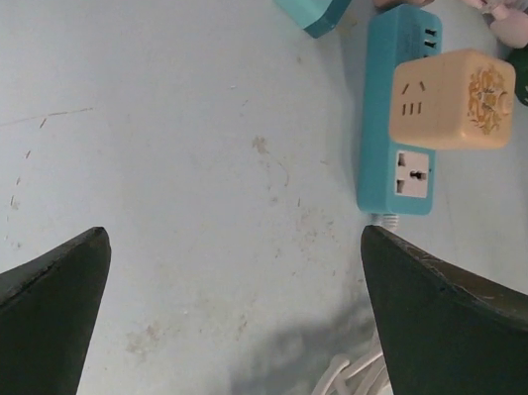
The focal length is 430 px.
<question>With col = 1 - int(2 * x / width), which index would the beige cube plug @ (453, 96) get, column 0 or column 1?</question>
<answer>column 0</answer>
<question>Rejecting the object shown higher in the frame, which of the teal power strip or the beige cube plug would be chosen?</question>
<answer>the beige cube plug</answer>
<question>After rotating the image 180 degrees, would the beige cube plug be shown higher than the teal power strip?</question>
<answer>yes</answer>
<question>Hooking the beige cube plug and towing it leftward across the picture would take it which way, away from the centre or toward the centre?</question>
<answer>toward the centre</answer>
